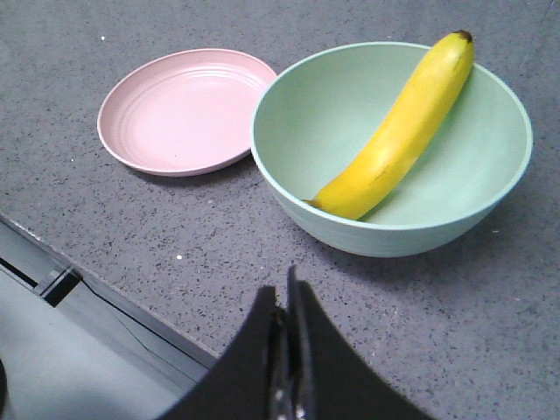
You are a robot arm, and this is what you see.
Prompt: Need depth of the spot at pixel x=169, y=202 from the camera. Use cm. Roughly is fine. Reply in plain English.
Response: The distance from the camera to the spot at pixel x=169, y=202 is 41 centimetres.

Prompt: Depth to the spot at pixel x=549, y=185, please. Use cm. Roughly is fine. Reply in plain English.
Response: The camera sees the spot at pixel x=549, y=185 at a depth of 38 centimetres.

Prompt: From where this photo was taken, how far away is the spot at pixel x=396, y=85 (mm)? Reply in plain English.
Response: In this image, the depth of the spot at pixel x=396, y=85 is roughly 390 millimetres.

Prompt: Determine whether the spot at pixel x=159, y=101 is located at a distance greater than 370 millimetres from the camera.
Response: Yes.

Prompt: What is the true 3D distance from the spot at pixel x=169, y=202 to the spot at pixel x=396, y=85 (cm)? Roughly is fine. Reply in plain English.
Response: Straight-line distance, the spot at pixel x=169, y=202 to the spot at pixel x=396, y=85: 24 centimetres.

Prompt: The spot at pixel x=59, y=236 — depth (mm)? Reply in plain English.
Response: The camera sees the spot at pixel x=59, y=236 at a depth of 395 millimetres.

